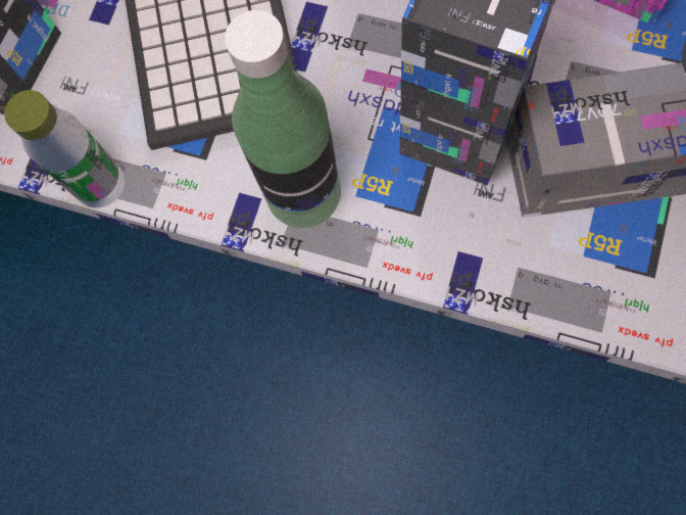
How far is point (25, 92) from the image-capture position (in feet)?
1.693

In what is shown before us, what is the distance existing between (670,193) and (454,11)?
0.258 meters

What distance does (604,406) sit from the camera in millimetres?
1385

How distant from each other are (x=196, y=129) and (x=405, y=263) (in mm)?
199

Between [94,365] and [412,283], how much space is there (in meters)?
1.017

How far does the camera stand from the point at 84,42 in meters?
0.676

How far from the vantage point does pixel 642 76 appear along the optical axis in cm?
53.8

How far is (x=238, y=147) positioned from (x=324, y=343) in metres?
0.842

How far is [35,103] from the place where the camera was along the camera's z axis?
0.513 metres

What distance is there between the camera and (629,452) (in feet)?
4.468

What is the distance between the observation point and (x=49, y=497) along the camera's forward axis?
140.1cm

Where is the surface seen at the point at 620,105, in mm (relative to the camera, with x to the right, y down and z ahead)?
(186, -102, 534)

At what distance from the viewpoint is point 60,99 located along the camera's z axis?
66.3cm

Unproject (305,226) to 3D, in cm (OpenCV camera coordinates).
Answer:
(-2.9, -2.4, 61.5)

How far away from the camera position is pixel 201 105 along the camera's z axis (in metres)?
0.634

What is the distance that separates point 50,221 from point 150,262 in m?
0.224

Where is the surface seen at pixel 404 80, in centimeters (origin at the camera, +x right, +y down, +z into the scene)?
(4.0, -11.4, 51.1)
